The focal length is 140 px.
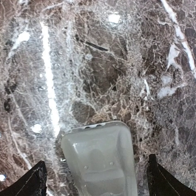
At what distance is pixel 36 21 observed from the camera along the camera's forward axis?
9.4 centimetres

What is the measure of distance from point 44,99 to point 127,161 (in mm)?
76

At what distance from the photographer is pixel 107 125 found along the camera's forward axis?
0.091 metres

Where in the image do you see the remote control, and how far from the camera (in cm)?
(99, 161), 8.5 cm

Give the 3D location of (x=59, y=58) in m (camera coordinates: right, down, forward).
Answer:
(-0.028, -0.029, 0.098)

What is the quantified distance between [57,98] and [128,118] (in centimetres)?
5.5

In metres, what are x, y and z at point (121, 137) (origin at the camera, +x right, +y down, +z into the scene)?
(0.015, 0.025, 0.087)

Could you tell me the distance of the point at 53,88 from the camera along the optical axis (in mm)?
101

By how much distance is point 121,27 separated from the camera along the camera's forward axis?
93mm

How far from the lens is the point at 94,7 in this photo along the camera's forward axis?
0.091 meters

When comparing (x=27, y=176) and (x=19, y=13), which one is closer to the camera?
(x=27, y=176)

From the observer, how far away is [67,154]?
3.52 inches

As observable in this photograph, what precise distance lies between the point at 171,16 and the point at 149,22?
2.2cm

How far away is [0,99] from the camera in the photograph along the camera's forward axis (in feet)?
0.342

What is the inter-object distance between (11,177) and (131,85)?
0.155 metres

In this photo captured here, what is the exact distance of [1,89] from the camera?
10.3 centimetres

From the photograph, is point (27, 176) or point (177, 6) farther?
point (177, 6)
